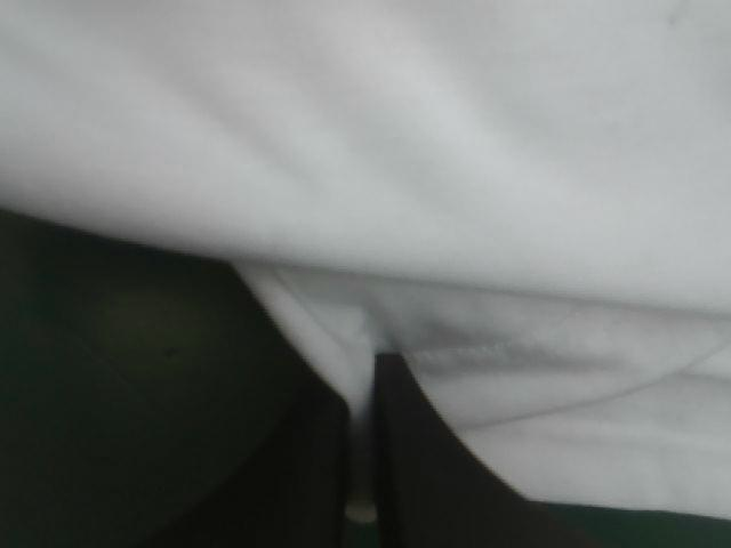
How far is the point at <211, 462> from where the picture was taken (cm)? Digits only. 12.6
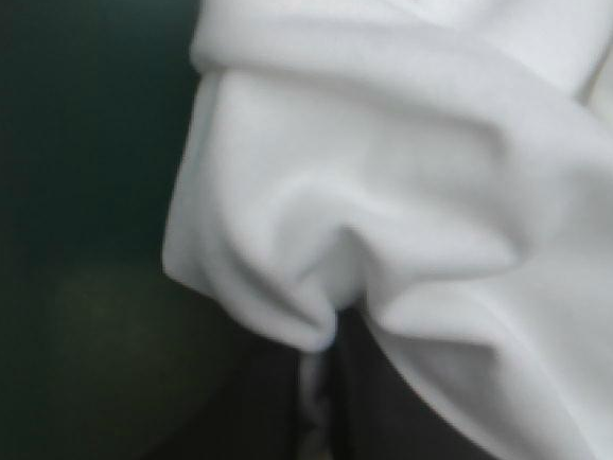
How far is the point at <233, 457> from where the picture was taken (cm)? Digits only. 6.5
